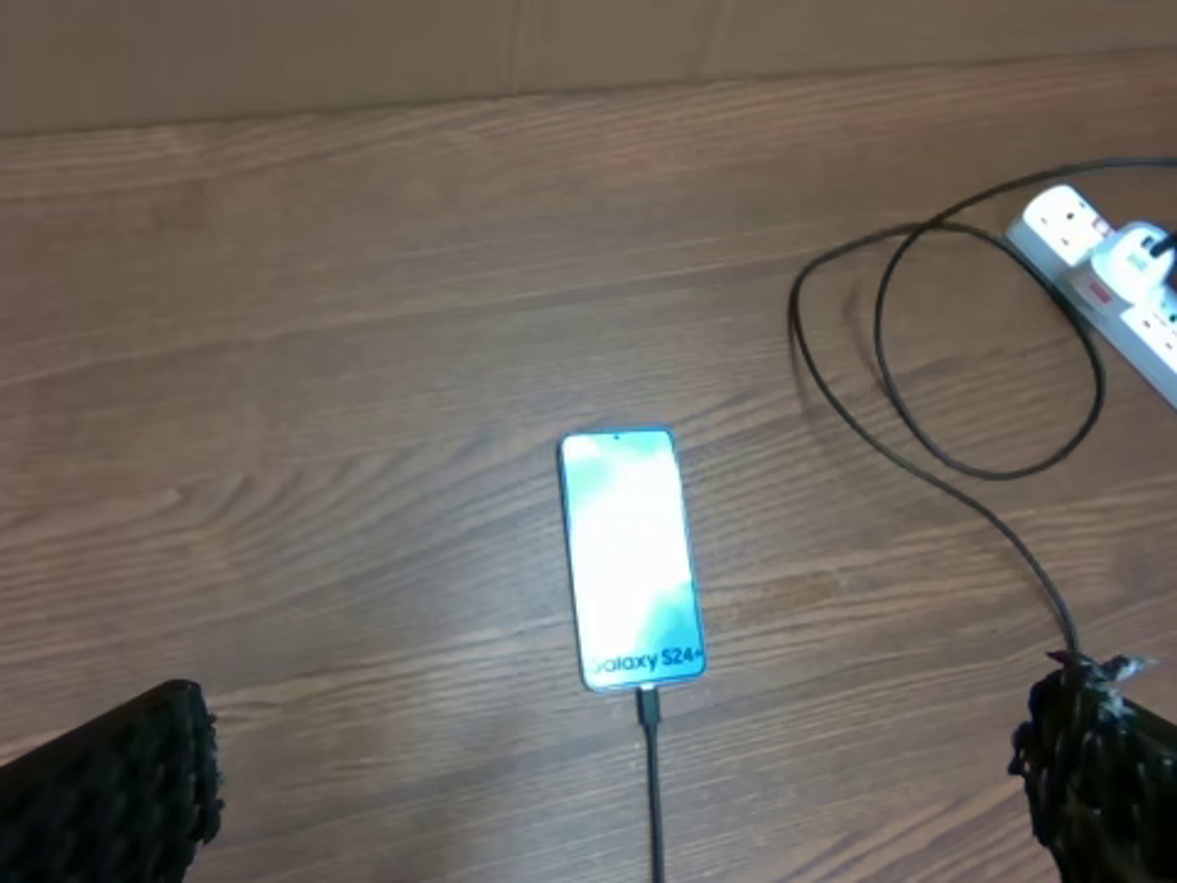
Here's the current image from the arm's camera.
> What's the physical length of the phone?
157 millimetres
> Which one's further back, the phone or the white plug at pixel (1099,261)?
The white plug
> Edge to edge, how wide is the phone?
77 millimetres
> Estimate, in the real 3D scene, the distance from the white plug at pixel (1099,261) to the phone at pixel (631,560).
402 millimetres
